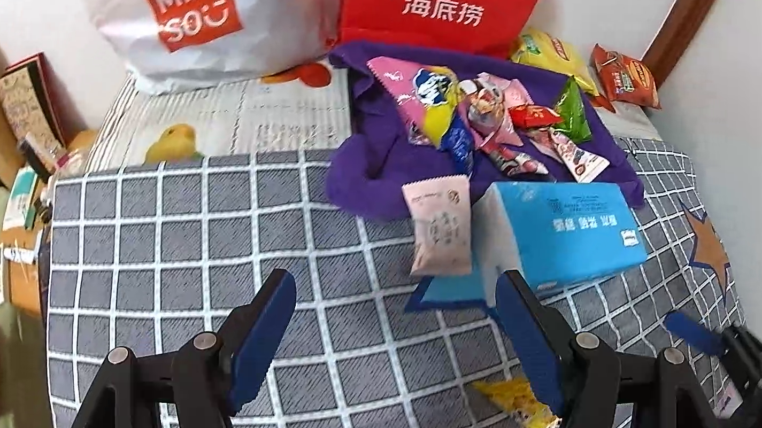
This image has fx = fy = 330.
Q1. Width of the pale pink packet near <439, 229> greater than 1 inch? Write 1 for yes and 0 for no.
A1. 1

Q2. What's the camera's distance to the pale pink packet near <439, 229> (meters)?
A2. 0.234 meters

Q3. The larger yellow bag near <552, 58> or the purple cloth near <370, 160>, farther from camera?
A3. the larger yellow bag

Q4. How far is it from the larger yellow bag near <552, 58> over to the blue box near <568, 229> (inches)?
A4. 12.9 inches

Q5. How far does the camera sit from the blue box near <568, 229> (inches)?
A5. 8.9 inches

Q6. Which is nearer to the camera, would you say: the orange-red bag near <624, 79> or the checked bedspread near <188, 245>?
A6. the checked bedspread

